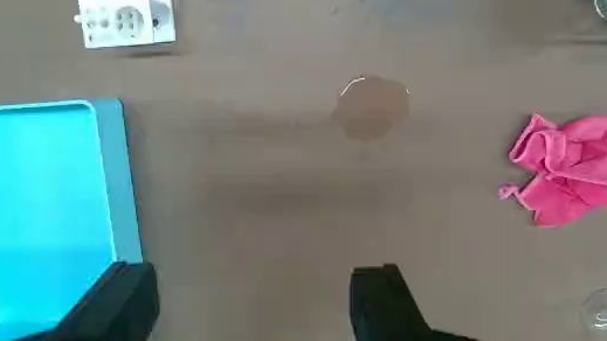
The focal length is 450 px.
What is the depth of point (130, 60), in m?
0.55
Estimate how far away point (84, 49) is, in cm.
54.8
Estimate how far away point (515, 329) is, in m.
0.62
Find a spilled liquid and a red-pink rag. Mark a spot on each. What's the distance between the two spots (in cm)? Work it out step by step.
Spilled liquid: at (372, 103), depth ≈ 56.2 cm
Red-pink rag: at (578, 160), depth ≈ 55.1 cm
Difference across the image ≈ 26.2 cm
Depth difference = 56.2 - 55.1 = 1.1 cm
Distance = √(difference across the image² + depth difference²) = √(26.2² + 1.1²) = 26.2 cm
